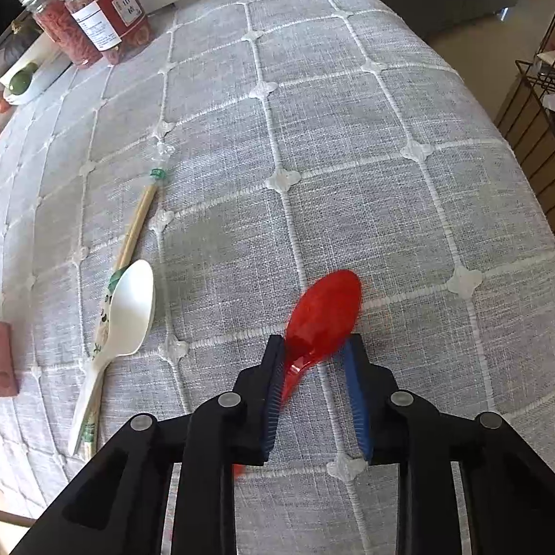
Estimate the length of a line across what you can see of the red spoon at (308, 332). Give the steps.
Actual size ≈ 2.2 cm
Edges: (289, 319), (336, 351)
Size in the image = √((336 − 289)² + (351 − 319)²) = 57 px
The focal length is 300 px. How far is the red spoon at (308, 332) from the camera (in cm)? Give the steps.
Distance = focal length × actual size ÷ size in the image = 300 × 2.2 ÷ 57 = 11.6 cm
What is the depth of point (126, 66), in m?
0.183
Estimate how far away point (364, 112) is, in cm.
14.7
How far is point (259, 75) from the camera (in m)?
0.161
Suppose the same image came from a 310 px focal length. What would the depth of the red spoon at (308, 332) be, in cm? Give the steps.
Distance = focal length × actual size ÷ size in the image = 310 × 2.2 ÷ 57 = 12.0 cm
